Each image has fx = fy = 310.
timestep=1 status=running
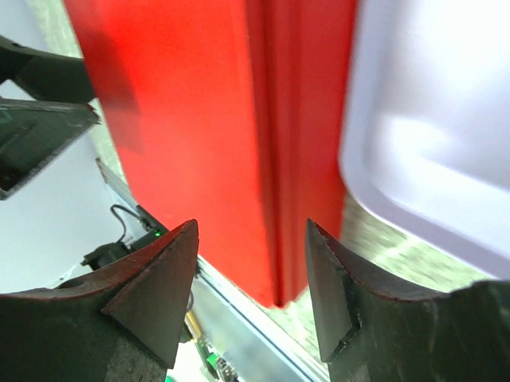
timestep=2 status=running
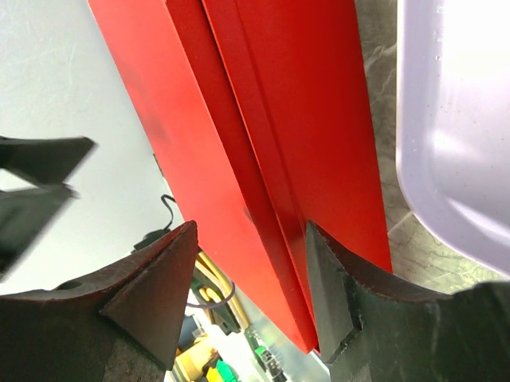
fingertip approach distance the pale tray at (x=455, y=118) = 1.3 centimeters
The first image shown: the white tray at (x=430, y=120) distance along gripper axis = 3.7 centimeters
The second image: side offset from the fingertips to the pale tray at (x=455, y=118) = right 7.7 centimeters
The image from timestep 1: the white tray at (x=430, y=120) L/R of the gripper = right
